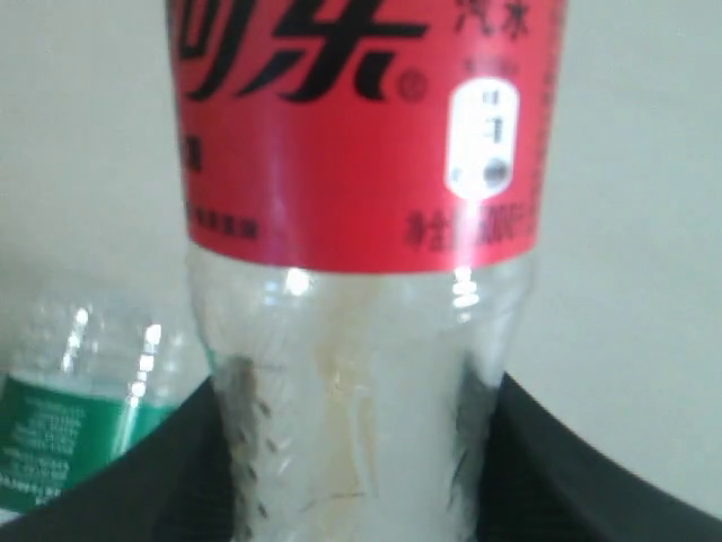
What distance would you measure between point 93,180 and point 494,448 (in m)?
0.23

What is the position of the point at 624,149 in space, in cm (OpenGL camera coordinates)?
(13.0, 4.8, -27.5)

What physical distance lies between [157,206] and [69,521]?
212mm

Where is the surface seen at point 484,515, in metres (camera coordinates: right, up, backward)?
(0.022, -0.047, -0.098)

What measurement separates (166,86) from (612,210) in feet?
0.73

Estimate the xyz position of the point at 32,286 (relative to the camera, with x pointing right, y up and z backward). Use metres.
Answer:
(-0.147, -0.018, -0.253)

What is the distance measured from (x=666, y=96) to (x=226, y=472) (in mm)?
280

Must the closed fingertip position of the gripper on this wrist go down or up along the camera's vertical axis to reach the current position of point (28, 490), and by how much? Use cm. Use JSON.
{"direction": "down", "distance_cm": 4.7}

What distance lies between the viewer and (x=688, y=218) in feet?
0.90

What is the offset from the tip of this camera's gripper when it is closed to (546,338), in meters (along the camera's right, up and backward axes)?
(0.089, -0.011, -0.142)

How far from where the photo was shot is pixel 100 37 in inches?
10.47

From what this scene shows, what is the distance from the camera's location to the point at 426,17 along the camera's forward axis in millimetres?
62

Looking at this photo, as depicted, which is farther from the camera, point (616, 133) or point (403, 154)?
point (616, 133)

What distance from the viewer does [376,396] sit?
0.08 meters

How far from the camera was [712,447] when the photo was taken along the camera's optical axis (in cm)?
25.9

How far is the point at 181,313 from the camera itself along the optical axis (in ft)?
0.83

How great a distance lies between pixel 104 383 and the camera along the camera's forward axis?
9.79 inches

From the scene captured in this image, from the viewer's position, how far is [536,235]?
26.8 centimetres

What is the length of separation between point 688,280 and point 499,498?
0.742ft

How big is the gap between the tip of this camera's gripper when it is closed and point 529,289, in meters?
0.16

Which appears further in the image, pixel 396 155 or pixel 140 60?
pixel 140 60

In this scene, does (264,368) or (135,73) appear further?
(135,73)

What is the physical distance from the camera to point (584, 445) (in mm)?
82

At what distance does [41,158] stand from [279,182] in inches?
9.31

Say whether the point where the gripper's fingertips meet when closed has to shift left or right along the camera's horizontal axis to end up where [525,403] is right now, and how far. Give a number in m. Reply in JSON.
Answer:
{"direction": "right", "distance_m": 0.029}
